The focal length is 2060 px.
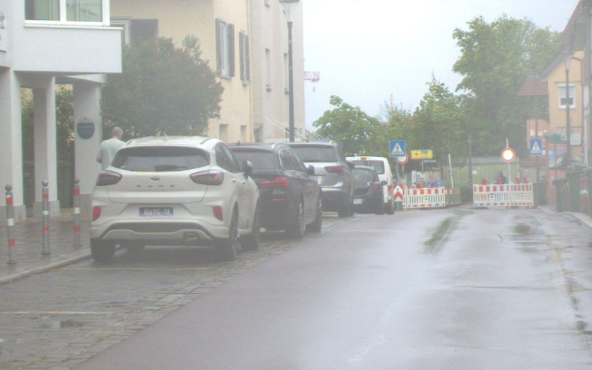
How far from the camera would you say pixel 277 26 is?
67255 millimetres

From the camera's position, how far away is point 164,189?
24.7 m

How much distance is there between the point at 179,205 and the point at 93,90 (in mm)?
23046

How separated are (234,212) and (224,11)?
104ft

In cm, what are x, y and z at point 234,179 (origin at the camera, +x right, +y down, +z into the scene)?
(-75, -7, 2474)

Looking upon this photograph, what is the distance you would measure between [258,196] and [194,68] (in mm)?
21855

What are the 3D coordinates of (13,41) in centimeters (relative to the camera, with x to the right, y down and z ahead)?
(-507, -256, 3705)

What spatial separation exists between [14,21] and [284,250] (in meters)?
11.5

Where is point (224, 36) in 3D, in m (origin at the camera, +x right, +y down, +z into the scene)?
(-1.96, -4.02, 56.13)

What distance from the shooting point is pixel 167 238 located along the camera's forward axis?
24714 millimetres

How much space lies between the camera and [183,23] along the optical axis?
56.1 metres

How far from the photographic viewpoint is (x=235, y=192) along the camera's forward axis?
81.3ft

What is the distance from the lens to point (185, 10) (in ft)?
184

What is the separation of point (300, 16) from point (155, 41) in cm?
2302

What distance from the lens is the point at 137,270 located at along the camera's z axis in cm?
2372

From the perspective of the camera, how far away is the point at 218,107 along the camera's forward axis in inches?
1879

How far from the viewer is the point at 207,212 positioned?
24625mm
